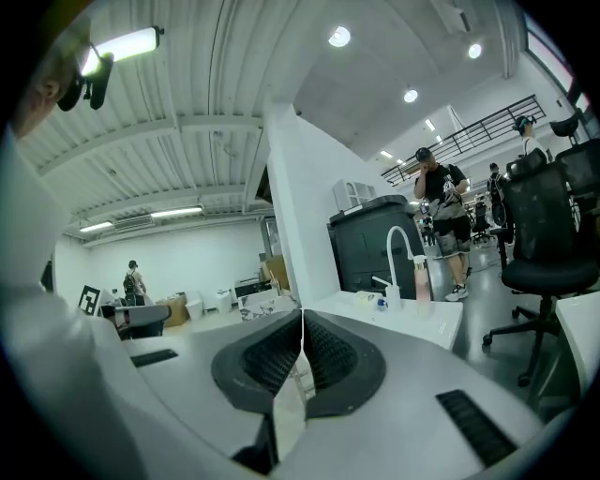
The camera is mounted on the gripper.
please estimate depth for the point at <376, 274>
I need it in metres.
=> About 0.812 m.
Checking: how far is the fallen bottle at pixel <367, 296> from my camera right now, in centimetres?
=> About 64.1 cm.
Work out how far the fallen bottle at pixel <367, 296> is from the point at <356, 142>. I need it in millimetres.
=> About 7076 mm.
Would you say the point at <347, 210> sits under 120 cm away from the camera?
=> Yes.
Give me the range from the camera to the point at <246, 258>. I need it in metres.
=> About 4.049 m.
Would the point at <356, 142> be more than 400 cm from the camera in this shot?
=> Yes.
